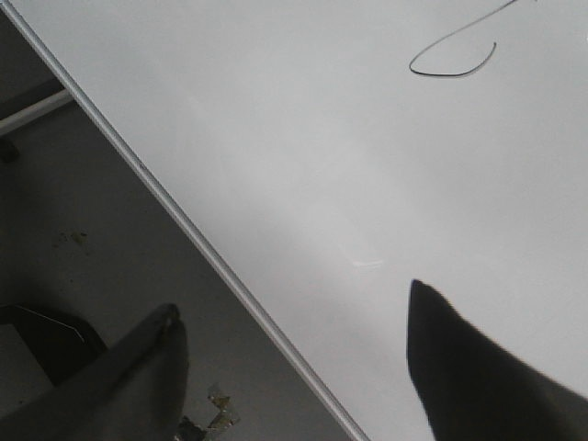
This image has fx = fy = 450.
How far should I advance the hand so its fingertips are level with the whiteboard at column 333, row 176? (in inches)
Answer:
roughly 10.2 in
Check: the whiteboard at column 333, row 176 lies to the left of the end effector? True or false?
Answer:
false
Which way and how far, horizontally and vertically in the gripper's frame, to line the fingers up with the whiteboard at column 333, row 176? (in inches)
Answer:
right: 1.2 in, down: 1.3 in
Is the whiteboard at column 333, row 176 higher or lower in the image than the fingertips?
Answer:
higher
